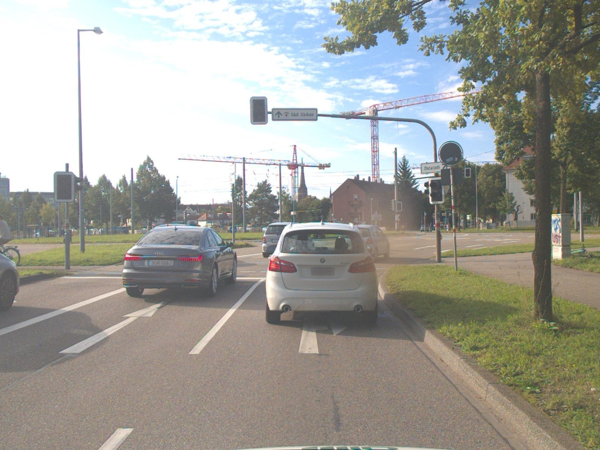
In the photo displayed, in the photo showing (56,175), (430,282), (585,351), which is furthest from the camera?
(56,175)

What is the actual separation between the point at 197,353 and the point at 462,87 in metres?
5.91

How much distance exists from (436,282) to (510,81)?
18.5 feet

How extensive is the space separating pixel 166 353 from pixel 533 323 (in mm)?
4607

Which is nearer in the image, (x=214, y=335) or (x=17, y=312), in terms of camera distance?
(x=214, y=335)

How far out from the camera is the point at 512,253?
26022 millimetres

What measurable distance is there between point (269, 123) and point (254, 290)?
1014cm

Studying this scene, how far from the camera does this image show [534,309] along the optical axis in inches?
318

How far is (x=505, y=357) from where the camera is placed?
6090 mm

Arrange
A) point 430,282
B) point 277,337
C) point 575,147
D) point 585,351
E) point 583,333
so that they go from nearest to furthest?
point 585,351
point 583,333
point 277,337
point 430,282
point 575,147

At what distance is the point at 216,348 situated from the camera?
7.63 metres

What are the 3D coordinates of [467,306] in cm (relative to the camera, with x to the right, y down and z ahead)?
(270, 126, 975)

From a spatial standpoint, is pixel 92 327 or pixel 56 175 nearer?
pixel 92 327

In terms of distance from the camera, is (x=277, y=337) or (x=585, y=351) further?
(x=277, y=337)

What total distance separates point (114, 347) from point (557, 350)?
5323 millimetres

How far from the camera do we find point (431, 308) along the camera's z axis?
9641 mm

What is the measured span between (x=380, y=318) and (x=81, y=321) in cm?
479

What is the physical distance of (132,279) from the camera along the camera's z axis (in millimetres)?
11972

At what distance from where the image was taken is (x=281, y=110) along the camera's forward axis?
23.3m

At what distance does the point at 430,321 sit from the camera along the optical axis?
8.77 metres

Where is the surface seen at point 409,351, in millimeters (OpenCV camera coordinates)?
(1357, 1489, 7470)

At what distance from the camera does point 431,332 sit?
26.1ft

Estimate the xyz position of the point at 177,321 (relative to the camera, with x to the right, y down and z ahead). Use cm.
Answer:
(-197, 148, 984)
